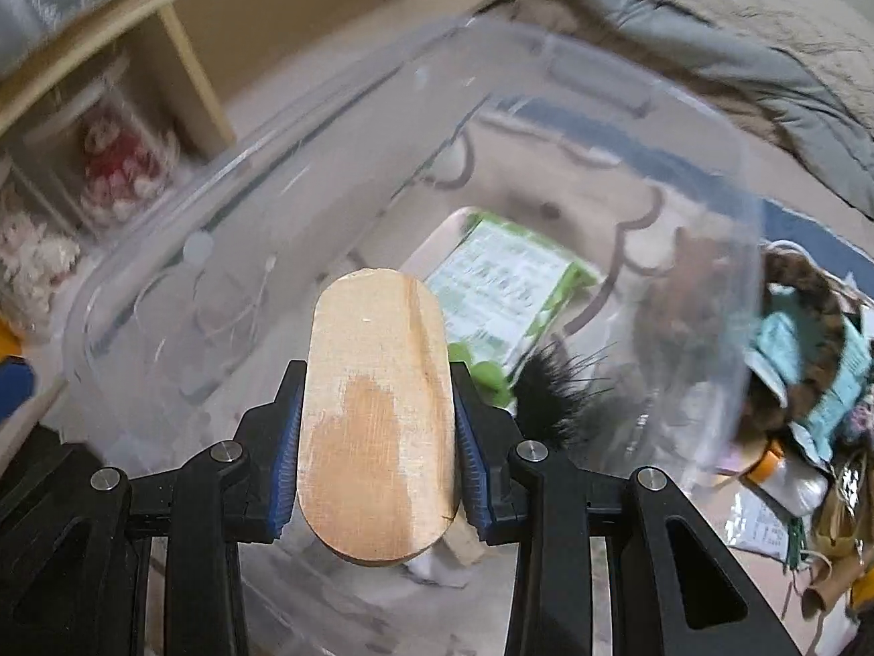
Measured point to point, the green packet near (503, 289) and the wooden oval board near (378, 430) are 9 inches apart.
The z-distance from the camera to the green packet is 12 inches.
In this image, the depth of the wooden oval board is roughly 4 inches.
